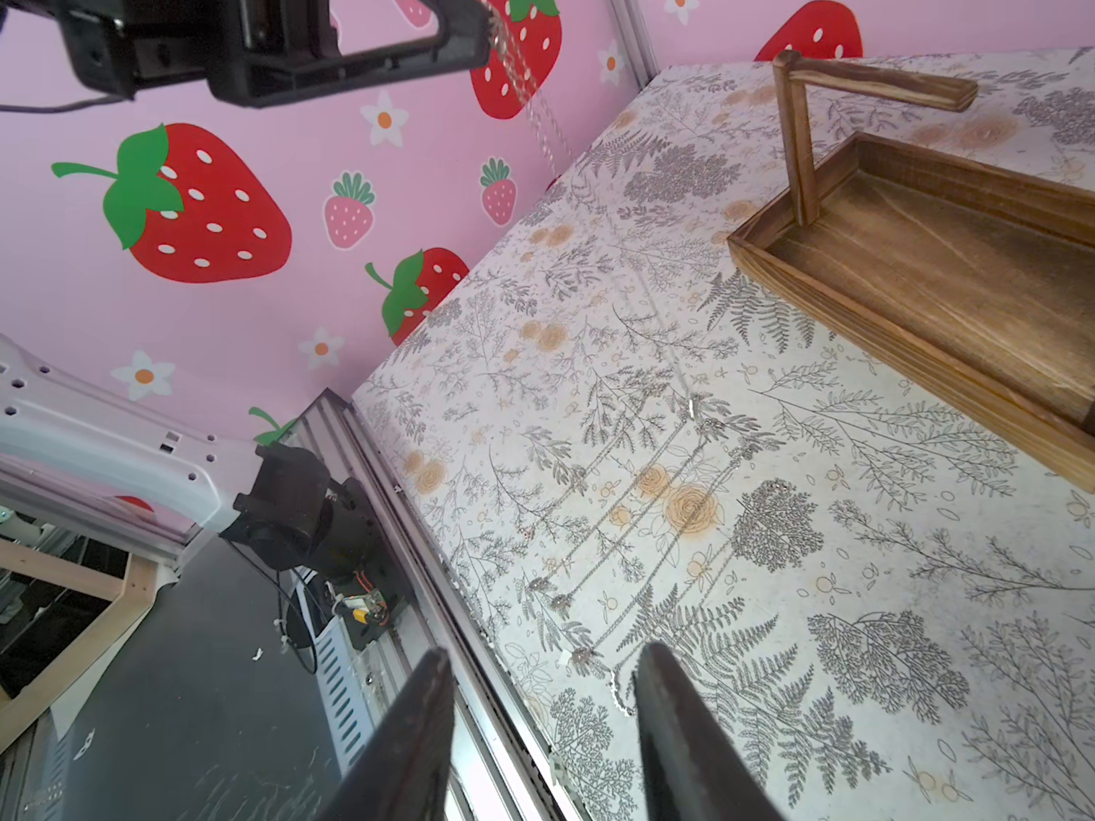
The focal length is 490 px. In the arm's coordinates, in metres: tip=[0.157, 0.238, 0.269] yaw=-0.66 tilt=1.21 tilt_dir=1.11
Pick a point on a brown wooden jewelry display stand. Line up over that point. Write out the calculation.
Brown wooden jewelry display stand: at (1052, 302)
Where the gripper would land: (761, 785)
Gap right in the picture ≈ 0.257 m
Gap up in the picture ≈ 0.243 m
Picture right, in the arm's axes = (cos(yaw), sin(yaw)) = (cos(-0.66), sin(-0.66)) = (0.790, -0.613)
Picture up, in the arm's axes = (-sin(yaw), cos(yaw)) = (0.613, 0.790)
Move = gap right × picture right + gap up × picture up = 0.257 × (0.790, -0.613) + 0.243 × (0.613, 0.790) = (0.352, 0.034) m
Target = tip + move = (0.157, 0.238) + (0.352, 0.034) = (0.509, 0.272) m
Length of the move = √(0.352² + 0.034²) = 0.354 m
Lined up before moving (within 0.02 m)? 0.354 ≥ 0.02, so no
